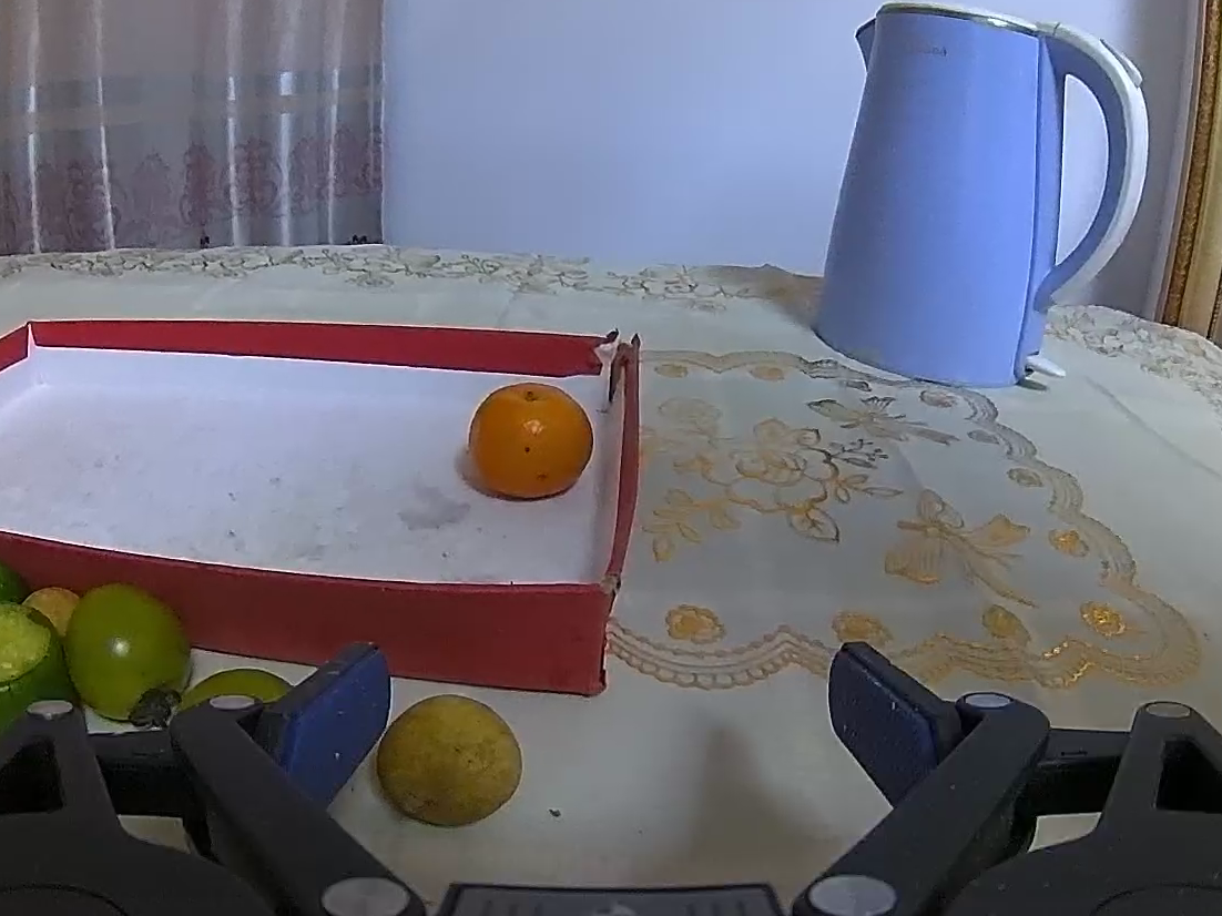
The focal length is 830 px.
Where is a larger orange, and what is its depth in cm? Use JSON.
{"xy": [530, 440], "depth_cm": 29.1}
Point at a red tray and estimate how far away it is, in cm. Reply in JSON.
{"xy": [419, 629], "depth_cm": 20.2}
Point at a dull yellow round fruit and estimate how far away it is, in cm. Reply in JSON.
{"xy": [449, 759], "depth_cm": 16.2}
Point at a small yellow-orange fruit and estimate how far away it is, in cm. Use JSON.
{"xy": [53, 607], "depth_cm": 18.6}
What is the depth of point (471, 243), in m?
1.33
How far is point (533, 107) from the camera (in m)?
1.19
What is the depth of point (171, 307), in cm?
50.8
